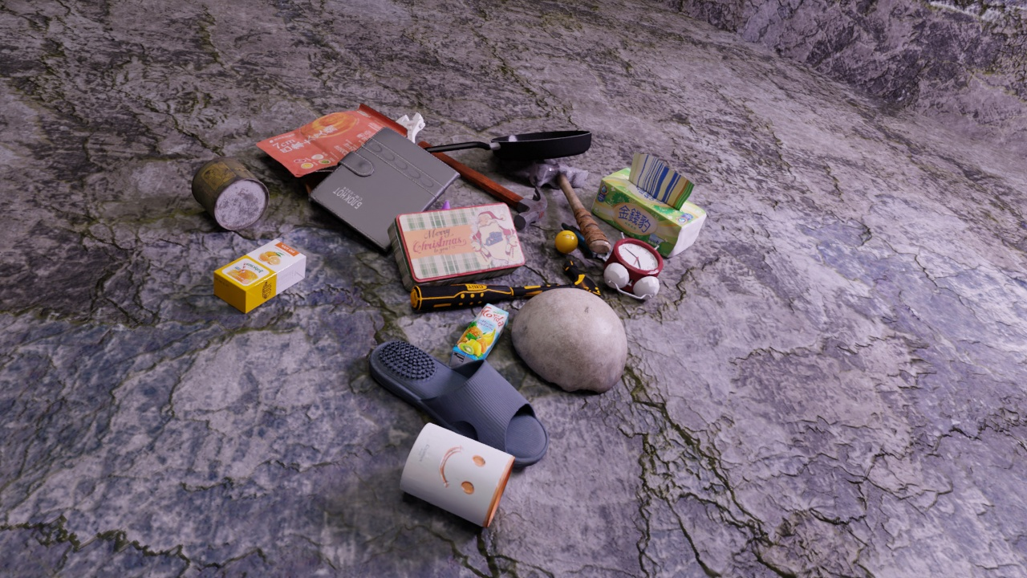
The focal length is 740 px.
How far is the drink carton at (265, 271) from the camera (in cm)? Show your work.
Edge pixels: (220, 298), (298, 251)
Physical size across the view ≈ 12.8 cm
Size in the image = sqrt((298 - 220)^2 + (298 - 251)^2) = 91 px
Depth = focal length * physical size / size in the image = 740 * 12.8 / 91 = 104.1 cm
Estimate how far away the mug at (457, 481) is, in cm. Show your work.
Edge pixels: (408, 455), (502, 493)
Physical size across the view ≈ 11.2 cm
Size in the image = sqrt((502 - 408)^2 + (493 - 455)^2) = 101 px
Depth = focal length * physical size / size in the image = 740 * 11.2 / 101 = 82.1 cm
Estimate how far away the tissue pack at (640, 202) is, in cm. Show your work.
Edge pixels: (603, 177), (697, 237)
Physical size across the view ≈ 21.0 cm
Size in the image = sqrt((697 - 603)^2 + (237 - 177)^2) = 112 px
Depth = focal length * physical size / size in the image = 740 * 21.0 / 112 = 138.8 cm
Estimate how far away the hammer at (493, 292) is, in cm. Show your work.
Edge pixels: (410, 295), (592, 279)
Physical size across the view ≈ 28.3 cm
Size in the image = sqrt((592 - 410)^2 + (295 - 279)^2) = 183 px
Depth = focal length * physical size / size in the image = 740 * 28.3 / 183 = 114.4 cm
